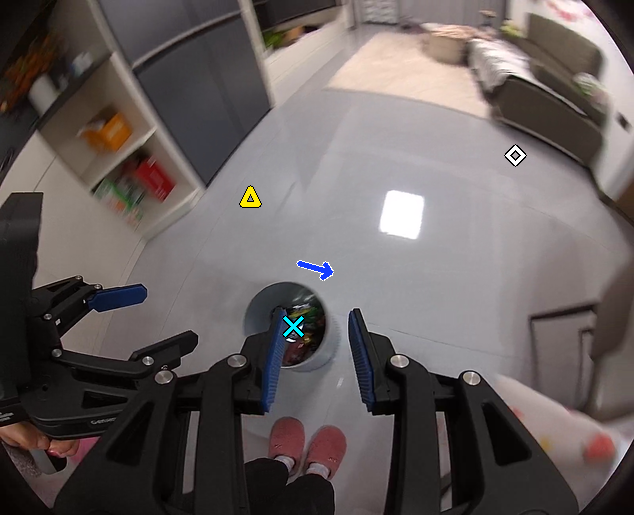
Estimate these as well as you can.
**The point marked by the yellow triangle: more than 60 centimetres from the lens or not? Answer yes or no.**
Yes

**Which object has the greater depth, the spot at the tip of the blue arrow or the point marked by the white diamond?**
The point marked by the white diamond

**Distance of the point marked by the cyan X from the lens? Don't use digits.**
Seventy-three centimetres

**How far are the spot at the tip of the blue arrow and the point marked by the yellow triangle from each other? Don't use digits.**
Fifty-three centimetres

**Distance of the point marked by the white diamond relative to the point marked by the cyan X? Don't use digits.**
One hundred sixty-one centimetres

